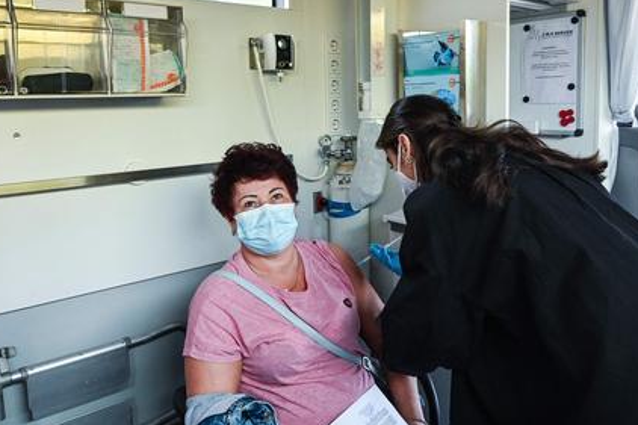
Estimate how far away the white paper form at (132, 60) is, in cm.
193.8
